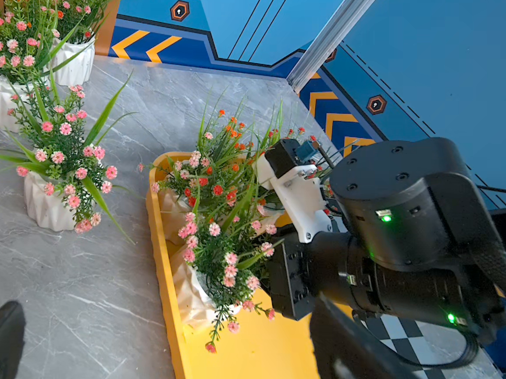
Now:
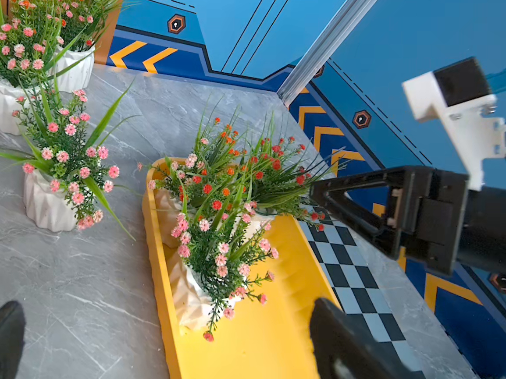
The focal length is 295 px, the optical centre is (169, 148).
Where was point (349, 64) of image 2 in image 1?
[362, 47]
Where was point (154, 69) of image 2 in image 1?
[158, 59]
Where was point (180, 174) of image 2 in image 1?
[184, 174]
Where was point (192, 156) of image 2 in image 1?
[196, 153]
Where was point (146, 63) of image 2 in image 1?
[149, 52]
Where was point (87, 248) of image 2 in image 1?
[90, 247]
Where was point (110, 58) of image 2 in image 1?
[112, 48]
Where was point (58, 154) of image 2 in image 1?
[53, 154]
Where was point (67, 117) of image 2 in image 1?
[63, 114]
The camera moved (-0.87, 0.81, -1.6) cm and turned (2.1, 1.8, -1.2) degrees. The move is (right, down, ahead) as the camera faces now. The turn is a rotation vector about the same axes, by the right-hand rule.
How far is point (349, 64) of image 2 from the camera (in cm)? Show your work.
In image 1: (362, 47)
Lens distortion: small, but non-square pixels can throw off triangulation
Estimated depth ≈ 80.7 cm
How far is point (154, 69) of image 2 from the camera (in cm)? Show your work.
In image 1: (158, 59)
Lens distortion: small, but non-square pixels can throw off triangulation
Estimated depth ≈ 74.9 cm
